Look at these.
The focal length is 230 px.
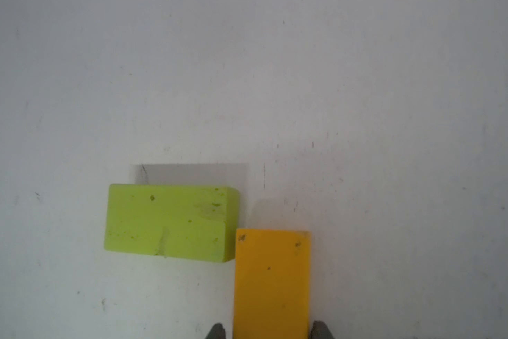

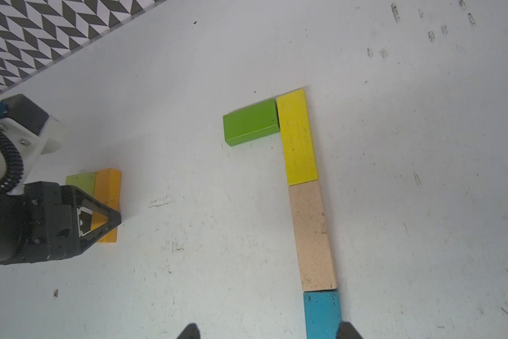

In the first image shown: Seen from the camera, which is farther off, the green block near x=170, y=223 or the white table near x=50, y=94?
It would be the white table.

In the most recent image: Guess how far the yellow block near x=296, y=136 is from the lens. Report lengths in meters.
0.224m from the camera.

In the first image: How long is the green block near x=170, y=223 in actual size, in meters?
around 0.058m

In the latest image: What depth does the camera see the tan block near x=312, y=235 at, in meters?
Maybe 0.201m.

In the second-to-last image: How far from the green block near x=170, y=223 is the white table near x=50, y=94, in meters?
Around 0.115m, point to point.

